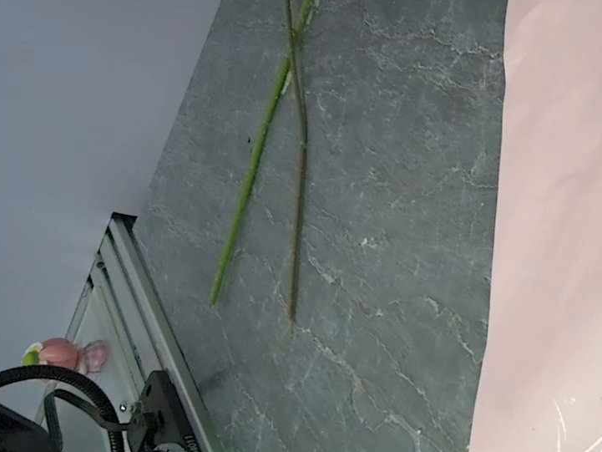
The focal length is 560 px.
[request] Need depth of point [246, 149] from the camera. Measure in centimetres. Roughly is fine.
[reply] 49 centimetres.
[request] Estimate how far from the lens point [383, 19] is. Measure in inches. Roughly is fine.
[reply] 14 inches.
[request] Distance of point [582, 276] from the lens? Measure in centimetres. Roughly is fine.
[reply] 22 centimetres.
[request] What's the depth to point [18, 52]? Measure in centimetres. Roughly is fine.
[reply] 60 centimetres.
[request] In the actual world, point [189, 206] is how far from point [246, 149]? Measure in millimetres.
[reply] 97 millimetres.
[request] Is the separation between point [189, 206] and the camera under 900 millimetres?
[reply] Yes.
